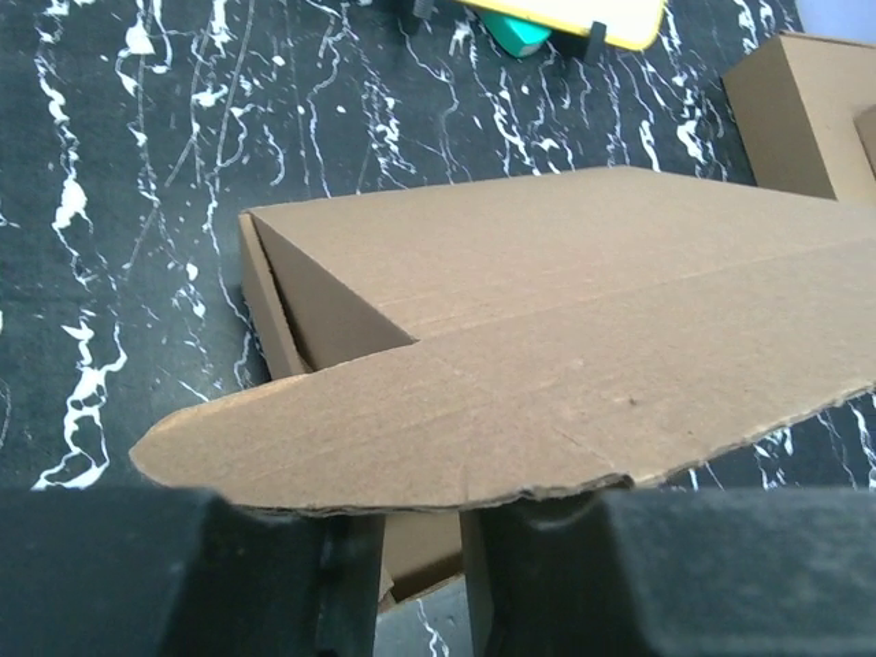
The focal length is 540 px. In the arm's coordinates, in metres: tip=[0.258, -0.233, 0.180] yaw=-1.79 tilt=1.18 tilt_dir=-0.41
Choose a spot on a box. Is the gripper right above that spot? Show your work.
Box: pixel (545, 336)
Spot straight below the gripper: (421, 400)
Gap right in the picture ≈ 0.008 m
Gap up in the picture ≈ 0.007 m
Picture right, in the arm's axes = (cos(yaw), sin(yaw)) = (cos(-1.79), sin(-1.79)) = (-0.217, -0.976)
Picture up, in the arm's axes = (-sin(yaw), cos(yaw)) = (0.976, -0.217)
Move = gap right * picture right + gap up * picture up = 0.008 * (-0.217, -0.976) + 0.007 * (0.976, -0.217) = (0.005, -0.009) m
Target = tip + move = (0.258, -0.233) + (0.005, -0.009) = (0.263, -0.242) m
Distance to move = sqrt(0.005^2 + (-0.009)^2) = 0.010 m
Lined up (within 0.02 m)? 0.010 < 0.02, so yes
